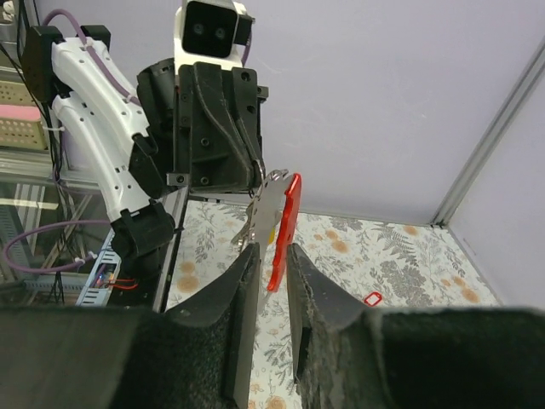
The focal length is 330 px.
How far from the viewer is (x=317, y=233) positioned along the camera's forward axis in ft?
2.61

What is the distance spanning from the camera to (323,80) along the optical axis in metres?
0.72

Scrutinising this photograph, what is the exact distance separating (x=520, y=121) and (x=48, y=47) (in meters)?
0.91

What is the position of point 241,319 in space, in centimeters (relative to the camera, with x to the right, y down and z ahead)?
(-0.8, 2.5, 7.5)

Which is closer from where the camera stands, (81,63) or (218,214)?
(81,63)

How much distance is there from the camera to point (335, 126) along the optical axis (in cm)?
78.4

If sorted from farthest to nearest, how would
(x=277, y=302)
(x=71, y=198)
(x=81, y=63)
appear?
(x=71, y=198) → (x=277, y=302) → (x=81, y=63)

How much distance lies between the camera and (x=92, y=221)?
0.69 m

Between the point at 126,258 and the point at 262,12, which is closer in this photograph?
the point at 126,258

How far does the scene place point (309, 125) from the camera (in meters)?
0.78

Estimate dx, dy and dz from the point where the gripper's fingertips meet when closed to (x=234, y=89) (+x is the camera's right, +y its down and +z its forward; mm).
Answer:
(-31, -110, 108)

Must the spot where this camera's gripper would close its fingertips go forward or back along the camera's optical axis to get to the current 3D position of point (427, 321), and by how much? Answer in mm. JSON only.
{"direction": "back", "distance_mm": 116}

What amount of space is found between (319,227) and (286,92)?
0.32 metres

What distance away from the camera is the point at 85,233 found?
0.66 m

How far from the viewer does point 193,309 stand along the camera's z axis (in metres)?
0.08

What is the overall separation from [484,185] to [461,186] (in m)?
0.06

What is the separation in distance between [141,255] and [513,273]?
0.77 meters

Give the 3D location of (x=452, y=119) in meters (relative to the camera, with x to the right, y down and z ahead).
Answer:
(0.426, -0.213, 0.794)

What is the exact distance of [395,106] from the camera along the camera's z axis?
0.76 meters

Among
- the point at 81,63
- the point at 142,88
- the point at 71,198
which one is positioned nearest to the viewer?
the point at 142,88

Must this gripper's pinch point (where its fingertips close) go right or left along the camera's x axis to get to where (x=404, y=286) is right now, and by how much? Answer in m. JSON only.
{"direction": "right", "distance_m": 0.278}

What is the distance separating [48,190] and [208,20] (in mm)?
704

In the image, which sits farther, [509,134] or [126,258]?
[509,134]

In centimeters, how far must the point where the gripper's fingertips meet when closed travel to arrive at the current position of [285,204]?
3.5

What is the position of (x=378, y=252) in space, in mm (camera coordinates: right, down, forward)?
(243, 104, 785)

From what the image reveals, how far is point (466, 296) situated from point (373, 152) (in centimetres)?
39.3

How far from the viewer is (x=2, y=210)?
2.459 feet
